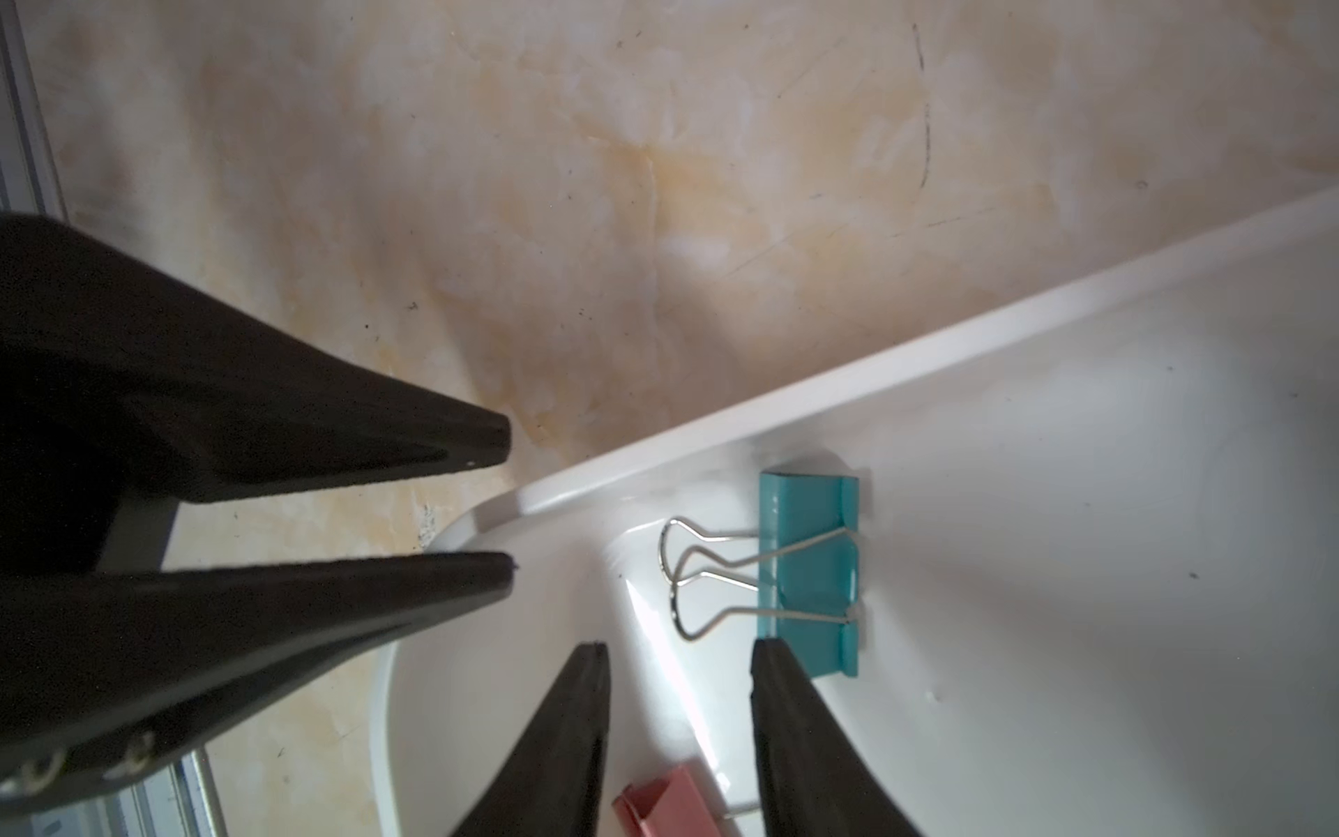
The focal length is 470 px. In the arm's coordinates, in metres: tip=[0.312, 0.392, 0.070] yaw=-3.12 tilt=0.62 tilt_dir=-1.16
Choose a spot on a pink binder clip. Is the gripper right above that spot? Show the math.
Pink binder clip: pixel (662, 809)
Going straight down, the gripper lands at: (720, 604)
Error right in the image ≈ -0.015 m
Error up in the image ≈ -0.051 m
Image right, in the arm's axes = (cos(yaw), sin(yaw)) = (cos(-3.12), sin(-3.12)) = (-1.000, -0.022)
Image up, in the arm's axes = (-sin(yaw), cos(yaw)) = (0.022, -1.000)
Move = error right × image right + error up × image up = -0.015 × (-1.000, -0.022) + (-0.051) × (0.022, -1.000) = (0.014, 0.051) m
Target = tip + move = (0.312, 0.392) + (0.014, 0.051) = (0.326, 0.443) m
Distance to move = √(0.014² + 0.051²) = 0.053 m
Lined up (within 0.02 m)? 0.053 ≥ 0.02, so no
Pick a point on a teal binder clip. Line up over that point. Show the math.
Teal binder clip: pixel (806, 559)
Going straight down, the gripper lands at: (720, 604)
Error right in the image ≈ 0.025 m
Error up in the image ≈ 0.017 m
Image right, in the arm's axes = (cos(yaw), sin(yaw)) = (cos(-3.12), sin(-3.12)) = (-1.000, -0.022)
Image up, in the arm's axes = (-sin(yaw), cos(yaw)) = (0.022, -1.000)
Move = error right × image right + error up × image up = 0.025 × (-1.000, -0.022) + 0.017 × (0.022, -1.000) = (-0.025, -0.018) m
Target = tip + move = (0.312, 0.392) + (-0.025, -0.018) = (0.287, 0.374) m
Distance to move = √((-0.025)² + (-0.018)²) = 0.031 m
Lined up already (within 0.02 m)? 0.031 ≥ 0.02, so no
